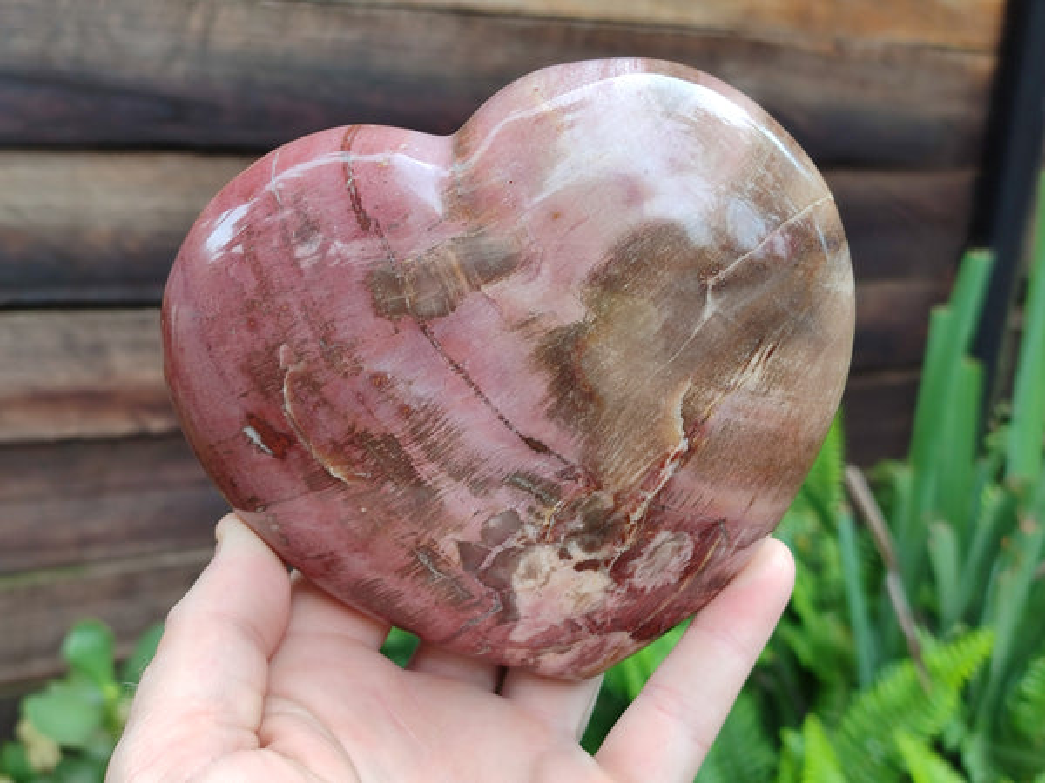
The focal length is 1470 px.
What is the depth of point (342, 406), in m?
0.326
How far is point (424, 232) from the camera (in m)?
0.322
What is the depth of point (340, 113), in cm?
47.7
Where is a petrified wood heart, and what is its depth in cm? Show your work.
Pixel: (519, 357)
Edges: (185, 425), (849, 294)
Size in pixels = √((849 - 185)² + (425 - 294)²) = 677 px
Actual size ≈ 15.0 cm
Depth = focal length × actual size / size in pixels = 1470 × 15.0 / 677 = 32.6 cm
